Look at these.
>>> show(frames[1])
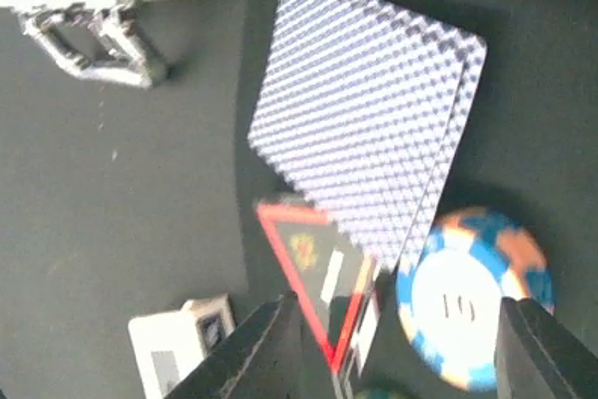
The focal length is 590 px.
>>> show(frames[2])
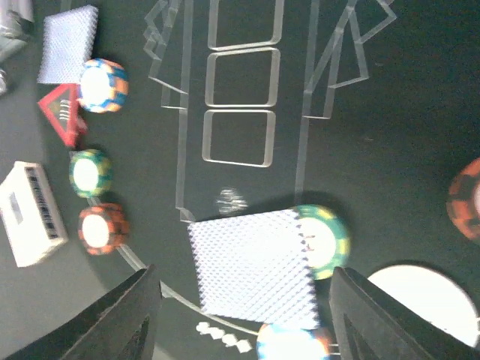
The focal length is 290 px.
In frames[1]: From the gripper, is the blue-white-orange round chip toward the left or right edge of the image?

right

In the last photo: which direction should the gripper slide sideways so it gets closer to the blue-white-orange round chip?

left

